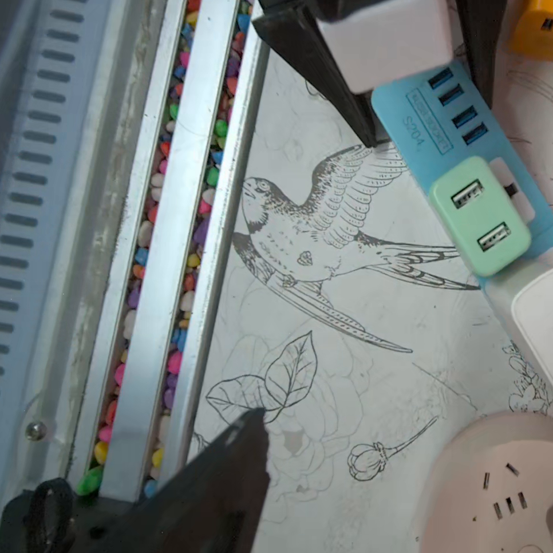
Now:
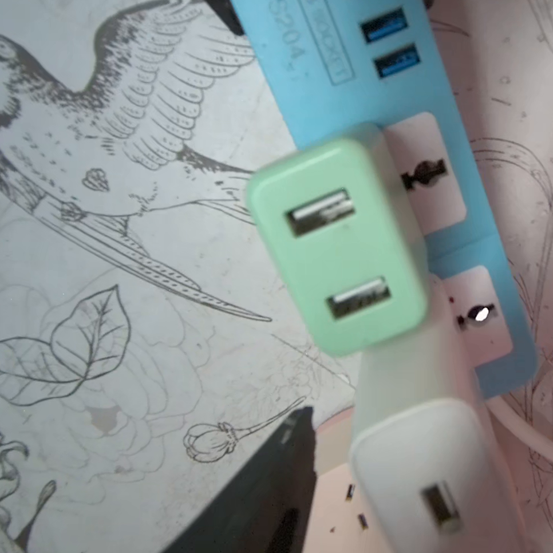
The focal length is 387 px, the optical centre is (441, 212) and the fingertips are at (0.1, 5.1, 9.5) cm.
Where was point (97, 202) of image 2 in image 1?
[304, 273]
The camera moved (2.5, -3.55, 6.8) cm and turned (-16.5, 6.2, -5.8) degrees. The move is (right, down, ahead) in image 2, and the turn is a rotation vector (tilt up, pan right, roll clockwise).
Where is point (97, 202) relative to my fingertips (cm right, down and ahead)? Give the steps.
In image 1: (304, 273)
Lens distortion: small
Without the rotation = (304, 273) rotated by (16.5, -6.2, 5.8) degrees = (254, 144)
Parallax in x = 254 - 97 = 157 px
Pixels from centre = 254 - 441 = -187 px
Depth = (focal length * move right - pixels from centre * move ahead) / parallax = (387 * 2.5 - (-187) * 6.8) / 157 = (967.5 - (-1271.6)) / 157 = 2239.1 / 157 = 14.3 cm
Right of the camera = (x - centre x) * depth / focal length = (97 - 441) * 14.3 / 387 = -12.7 cm
Down from the camera = (y - centre y) * depth / focal length = (202 - 212) * 14.3 / 387 = -0.4 cm
Offset = (right, down, depth) - fingertips = (-12.7, -0.4, 14.3) - (0.1, 5.1, 9.5) = (-12.8, -5.5, 4.8) cm
Would closing now pinch that exact spot? no
